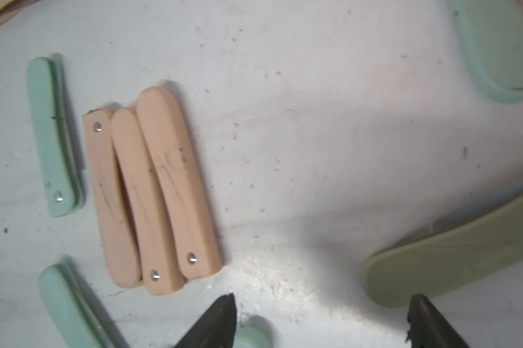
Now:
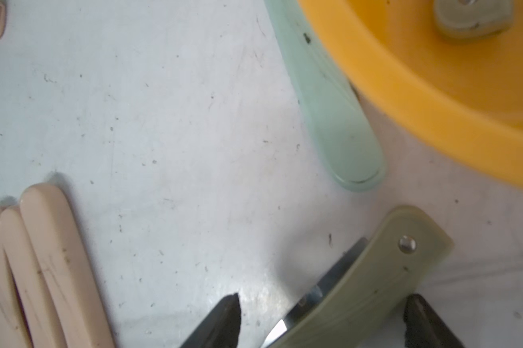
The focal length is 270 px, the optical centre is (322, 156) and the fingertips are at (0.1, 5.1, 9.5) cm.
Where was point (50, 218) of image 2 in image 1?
[168, 118]
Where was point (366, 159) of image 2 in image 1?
out of view
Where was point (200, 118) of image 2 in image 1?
[333, 32]
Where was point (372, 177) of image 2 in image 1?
out of view
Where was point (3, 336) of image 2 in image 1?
[107, 229]
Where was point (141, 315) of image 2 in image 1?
[249, 220]
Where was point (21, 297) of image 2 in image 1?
[128, 193]
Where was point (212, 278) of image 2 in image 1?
[331, 186]
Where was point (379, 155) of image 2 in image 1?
out of view
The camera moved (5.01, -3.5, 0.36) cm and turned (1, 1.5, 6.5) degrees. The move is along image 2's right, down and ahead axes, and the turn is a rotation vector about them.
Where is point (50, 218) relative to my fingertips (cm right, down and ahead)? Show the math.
In image 1: (168, 118)
Lens distortion: small
With the camera's turn undone = (168, 118) rotated by (-1, -1.5, -6.5) degrees = (156, 141)
Parallax in x = 156 - 50 = 106 px
Pixels from centre = 156 - 322 = -166 px
Depth = (focal length * move right - pixels from centre * move ahead) / parallax = (270 * 5.01 - (-166) * 0.36) / 106 = (1352.7 - (-59.76)) / 106 = 1412.46 / 106 = 13.3 cm
Right of the camera ~ -13.5 cm
Down from the camera ~ 2.9 cm
Offset = (right, down, depth) - fingertips = (-13.5, 2.9, 13.3) - (0.1, 5.1, 9.5) = (-13.6, -2.2, 3.8) cm
Is that point where the fingertips would close? no
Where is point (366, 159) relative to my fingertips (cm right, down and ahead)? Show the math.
In image 1: out of view, so can't triangulate
Depth by eye ~ 9.2 cm
Right of the camera = (x - centre x) * depth / focal length = (366 - 322) * 9.2 / 270 = 1.5 cm
Down from the camera = (y - centre y) * depth / focal length = (159 - 156) * 9.2 / 270 = 0.1 cm
Offset = (right, down, depth) - fingertips = (1.5, 0.1, 9.2) - (0.1, 5.1, 9.5) = (1.4, -5.0, -0.3) cm
Is that point where the fingertips would close? no
